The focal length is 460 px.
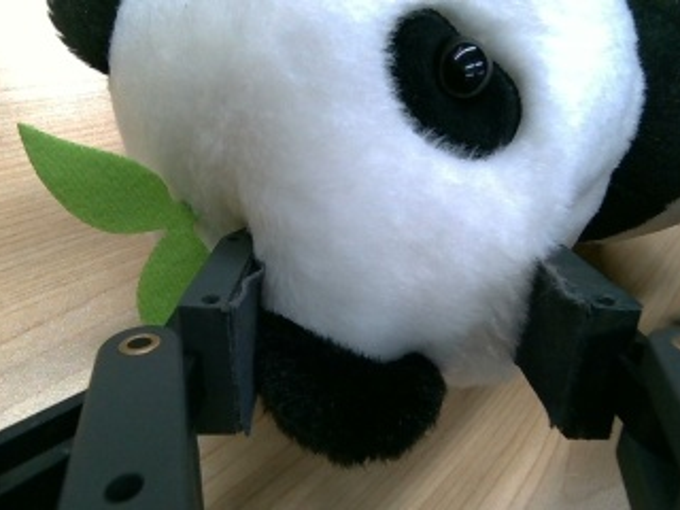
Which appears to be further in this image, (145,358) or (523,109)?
(523,109)

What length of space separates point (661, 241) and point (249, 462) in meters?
0.220

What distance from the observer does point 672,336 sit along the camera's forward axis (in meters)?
0.068

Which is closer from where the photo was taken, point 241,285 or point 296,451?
point 241,285

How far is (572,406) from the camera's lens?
73 millimetres

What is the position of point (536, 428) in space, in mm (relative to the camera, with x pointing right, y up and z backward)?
(64, -56, -150)

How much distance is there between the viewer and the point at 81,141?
155 millimetres

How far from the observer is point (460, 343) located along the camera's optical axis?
87 millimetres

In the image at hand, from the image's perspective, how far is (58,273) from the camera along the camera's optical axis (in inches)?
5.08

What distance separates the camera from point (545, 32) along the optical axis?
83mm

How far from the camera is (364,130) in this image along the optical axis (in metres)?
0.082

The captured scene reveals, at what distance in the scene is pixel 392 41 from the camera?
3.11 inches

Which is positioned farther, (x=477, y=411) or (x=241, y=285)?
(x=477, y=411)

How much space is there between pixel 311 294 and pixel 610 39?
0.074 metres

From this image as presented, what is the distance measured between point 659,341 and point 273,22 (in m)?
0.079

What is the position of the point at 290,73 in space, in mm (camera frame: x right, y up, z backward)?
(-9, 32, -81)

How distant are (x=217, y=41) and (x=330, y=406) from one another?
73mm
